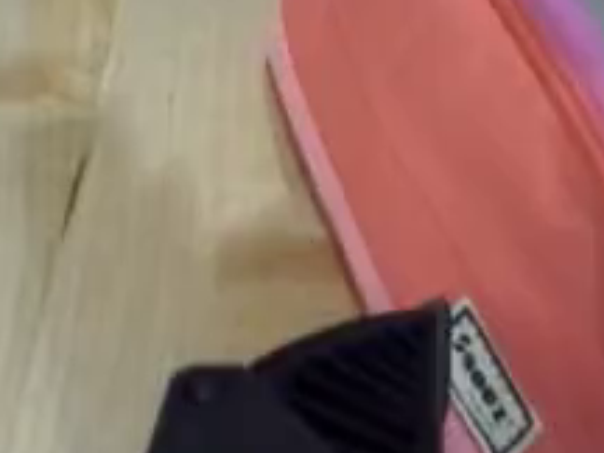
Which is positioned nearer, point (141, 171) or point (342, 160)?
point (342, 160)

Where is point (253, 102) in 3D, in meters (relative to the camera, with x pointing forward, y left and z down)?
(0.329, 0.015, -0.039)

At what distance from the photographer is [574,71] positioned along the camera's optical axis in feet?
0.670

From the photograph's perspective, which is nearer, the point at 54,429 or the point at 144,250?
the point at 54,429

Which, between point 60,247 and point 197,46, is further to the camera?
point 197,46

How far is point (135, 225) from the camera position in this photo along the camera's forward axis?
0.306m

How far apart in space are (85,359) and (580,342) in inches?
5.49

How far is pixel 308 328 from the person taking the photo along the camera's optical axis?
0.938ft

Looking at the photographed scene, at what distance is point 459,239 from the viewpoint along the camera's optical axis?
0.236m

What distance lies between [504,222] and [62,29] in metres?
0.186

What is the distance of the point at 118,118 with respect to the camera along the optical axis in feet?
1.073

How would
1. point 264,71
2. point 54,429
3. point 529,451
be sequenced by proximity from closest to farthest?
point 529,451
point 54,429
point 264,71

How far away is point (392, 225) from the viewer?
0.262 metres

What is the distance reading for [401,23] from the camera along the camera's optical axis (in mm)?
249

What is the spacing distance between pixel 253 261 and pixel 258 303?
0.045ft

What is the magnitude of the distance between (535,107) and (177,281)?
127mm

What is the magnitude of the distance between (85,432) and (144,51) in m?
0.129

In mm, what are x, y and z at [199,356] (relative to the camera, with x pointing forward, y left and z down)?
(283, 27, 35)

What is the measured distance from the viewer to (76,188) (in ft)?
1.034

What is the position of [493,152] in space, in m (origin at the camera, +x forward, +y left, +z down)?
(0.223, -0.043, -0.016)

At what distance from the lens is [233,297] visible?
0.292 meters

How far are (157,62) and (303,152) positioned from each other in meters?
0.061

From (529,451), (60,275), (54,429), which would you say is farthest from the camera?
(60,275)
